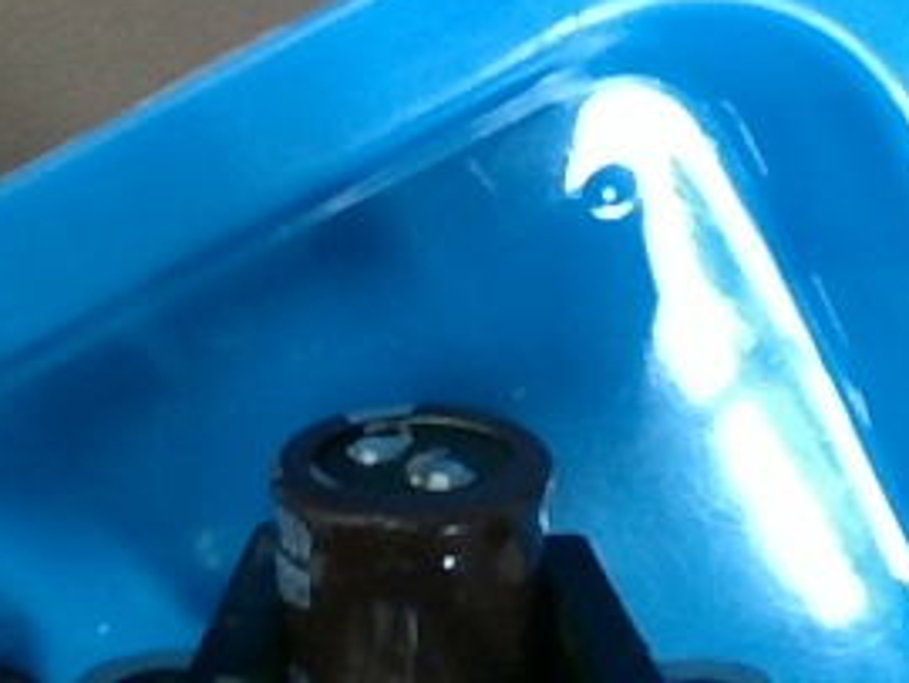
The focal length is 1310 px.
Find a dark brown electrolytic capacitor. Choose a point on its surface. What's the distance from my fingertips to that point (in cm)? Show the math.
Where the fingertips would meet: pixel (427, 651), depth: about 16.4 cm
Dark brown electrolytic capacitor: pixel (405, 513), depth: about 12.3 cm
Ahead = object depth - fingertip depth = 12.3 - 16.4 = -4.1 cm
Right of the fingertips: about 0.1 cm
Down from the fingertips: about -2.9 cm
Distance = sqrt(ahead^2 + right^2 + down^2) = sqrt((-4.1)^2 + 0.1^2 + (-2.9)^2) = 5.0 cm
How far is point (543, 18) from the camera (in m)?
0.113
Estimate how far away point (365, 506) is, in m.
0.124
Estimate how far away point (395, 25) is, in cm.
11.2
